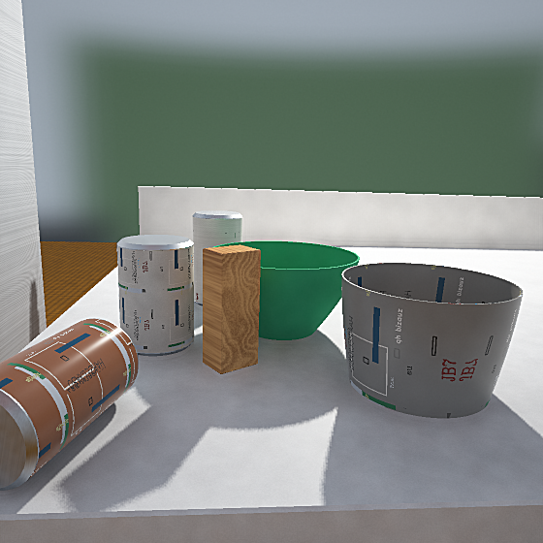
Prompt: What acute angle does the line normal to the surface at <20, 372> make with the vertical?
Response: approximately 17 deg

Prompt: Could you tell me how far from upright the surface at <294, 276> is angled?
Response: approximately 12 deg

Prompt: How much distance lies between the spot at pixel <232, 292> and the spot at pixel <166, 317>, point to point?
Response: approximately 80 mm

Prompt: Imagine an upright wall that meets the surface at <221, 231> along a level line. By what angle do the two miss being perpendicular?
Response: approximately 90 deg

